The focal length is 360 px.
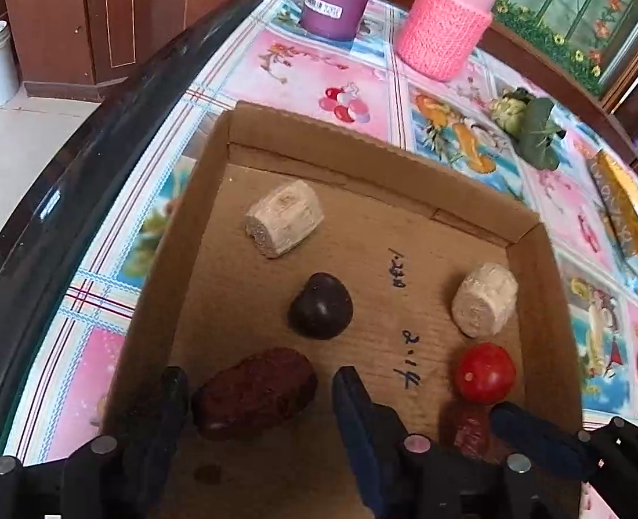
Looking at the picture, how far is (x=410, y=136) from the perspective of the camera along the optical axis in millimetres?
260

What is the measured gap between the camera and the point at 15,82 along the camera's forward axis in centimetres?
104.0

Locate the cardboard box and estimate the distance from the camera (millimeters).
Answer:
(170, 262), 123 millimeters

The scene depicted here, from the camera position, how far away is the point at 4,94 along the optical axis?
1001mm

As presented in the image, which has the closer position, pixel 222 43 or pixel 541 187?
pixel 222 43

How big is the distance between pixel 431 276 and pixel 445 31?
270 millimetres

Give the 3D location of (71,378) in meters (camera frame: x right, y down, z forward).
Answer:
(-0.097, 0.047, 0.111)

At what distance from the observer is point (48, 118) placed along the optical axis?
1.059 meters

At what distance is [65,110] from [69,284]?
148.3 cm

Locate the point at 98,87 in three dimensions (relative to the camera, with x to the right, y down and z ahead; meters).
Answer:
(-0.851, -0.721, 1.117)

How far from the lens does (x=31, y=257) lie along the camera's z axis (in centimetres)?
12.6

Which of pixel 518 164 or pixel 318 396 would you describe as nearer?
pixel 318 396

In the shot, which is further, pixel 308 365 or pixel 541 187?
pixel 541 187

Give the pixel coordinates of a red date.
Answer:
(254,400)

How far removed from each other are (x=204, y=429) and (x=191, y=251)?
76mm

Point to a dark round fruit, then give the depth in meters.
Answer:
(319, 306), 0.138 meters

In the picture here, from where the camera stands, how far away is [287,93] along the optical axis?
0.800 feet

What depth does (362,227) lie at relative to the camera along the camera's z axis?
0.625ft

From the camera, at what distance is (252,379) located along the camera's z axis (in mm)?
112

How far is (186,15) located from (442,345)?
4.460 feet
